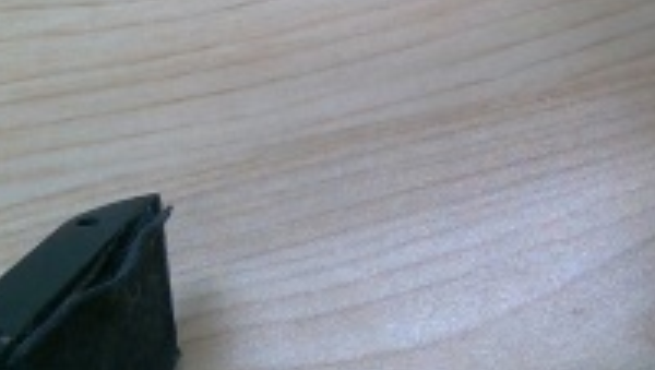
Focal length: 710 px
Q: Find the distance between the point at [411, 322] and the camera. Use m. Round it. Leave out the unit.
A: 0.10
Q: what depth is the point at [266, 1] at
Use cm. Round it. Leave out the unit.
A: 13
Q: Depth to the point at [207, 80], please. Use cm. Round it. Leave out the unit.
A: 13
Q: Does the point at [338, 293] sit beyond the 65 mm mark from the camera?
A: yes
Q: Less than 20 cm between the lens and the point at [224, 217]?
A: yes
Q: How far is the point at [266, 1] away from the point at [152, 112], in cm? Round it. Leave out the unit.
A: 3
